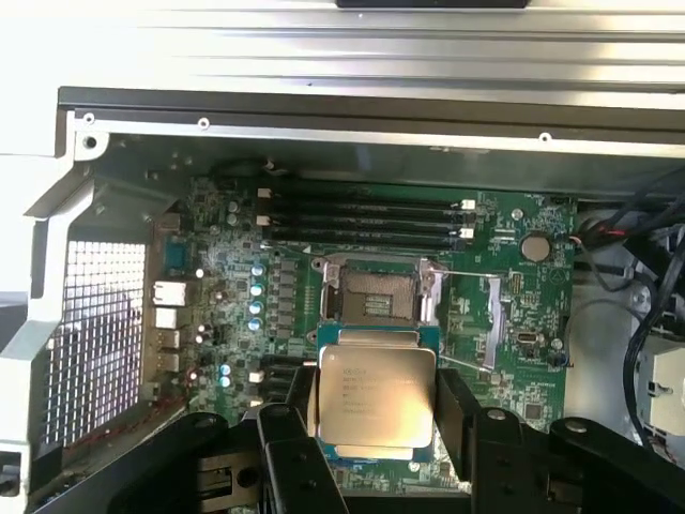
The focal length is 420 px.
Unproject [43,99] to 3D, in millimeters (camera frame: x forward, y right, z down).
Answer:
(179, -128, -70)

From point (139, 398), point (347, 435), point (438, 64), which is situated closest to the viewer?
point (347, 435)

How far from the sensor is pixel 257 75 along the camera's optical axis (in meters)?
0.170

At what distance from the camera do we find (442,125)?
0.559ft

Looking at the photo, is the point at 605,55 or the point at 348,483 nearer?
the point at 605,55

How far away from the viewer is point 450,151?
220 mm

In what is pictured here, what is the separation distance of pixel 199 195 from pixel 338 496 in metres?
0.299

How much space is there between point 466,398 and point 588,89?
127 mm

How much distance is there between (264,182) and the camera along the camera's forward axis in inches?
12.70

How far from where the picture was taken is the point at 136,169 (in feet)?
0.739

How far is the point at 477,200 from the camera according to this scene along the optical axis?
1.050 feet

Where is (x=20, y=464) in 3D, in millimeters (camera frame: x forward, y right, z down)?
(183, -141, 89)

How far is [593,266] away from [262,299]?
0.259m

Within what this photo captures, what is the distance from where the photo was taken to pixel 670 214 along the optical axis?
29.2 centimetres

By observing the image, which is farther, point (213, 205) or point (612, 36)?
point (213, 205)

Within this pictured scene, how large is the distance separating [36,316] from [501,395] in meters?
0.303

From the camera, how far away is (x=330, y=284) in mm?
322

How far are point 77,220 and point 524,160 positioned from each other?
0.753ft

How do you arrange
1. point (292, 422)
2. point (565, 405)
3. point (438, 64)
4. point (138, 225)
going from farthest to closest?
point (565, 405), point (138, 225), point (438, 64), point (292, 422)

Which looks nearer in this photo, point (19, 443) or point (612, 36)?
point (612, 36)

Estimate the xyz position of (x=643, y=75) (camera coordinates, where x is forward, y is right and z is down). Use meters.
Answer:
(0.158, 0.114, -0.071)

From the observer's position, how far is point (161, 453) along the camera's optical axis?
8.7cm

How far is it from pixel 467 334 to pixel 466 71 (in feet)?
0.687
